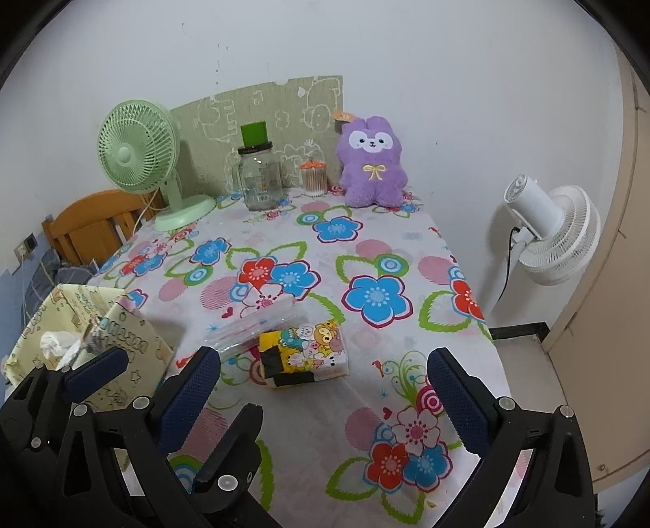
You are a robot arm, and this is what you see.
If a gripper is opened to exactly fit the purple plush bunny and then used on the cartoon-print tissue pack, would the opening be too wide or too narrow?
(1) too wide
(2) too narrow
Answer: (1) too wide
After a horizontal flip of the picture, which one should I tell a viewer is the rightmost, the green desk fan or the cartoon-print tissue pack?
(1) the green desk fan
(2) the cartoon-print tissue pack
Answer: (1) the green desk fan
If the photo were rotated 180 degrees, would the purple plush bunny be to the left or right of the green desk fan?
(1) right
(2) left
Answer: (2) left
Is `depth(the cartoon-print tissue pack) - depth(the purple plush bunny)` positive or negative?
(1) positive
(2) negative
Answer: (2) negative
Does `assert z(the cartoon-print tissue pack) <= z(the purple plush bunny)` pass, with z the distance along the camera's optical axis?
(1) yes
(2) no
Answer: (1) yes
